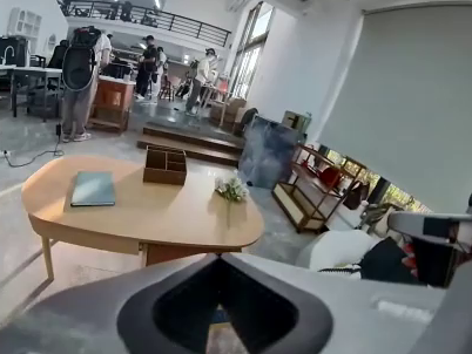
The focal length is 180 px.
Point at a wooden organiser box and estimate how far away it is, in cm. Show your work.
Position in the image: (166, 165)
Endpoints: (145, 163), (186, 166)
Apparent span = √((186 - 145)² + (166 - 163)²) = 41 px
Actual span ≈ 19.6 cm
Depth = focal length · actual span / apparent span = 180 · 19.6 / 41 = 86.0 cm
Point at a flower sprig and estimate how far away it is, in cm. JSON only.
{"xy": [231, 190], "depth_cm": 80.5}
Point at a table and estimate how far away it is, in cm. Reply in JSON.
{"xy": [146, 217], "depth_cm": 56.2}
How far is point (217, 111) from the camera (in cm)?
376.4
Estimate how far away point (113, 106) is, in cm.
218.6
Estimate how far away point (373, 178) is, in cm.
129.3
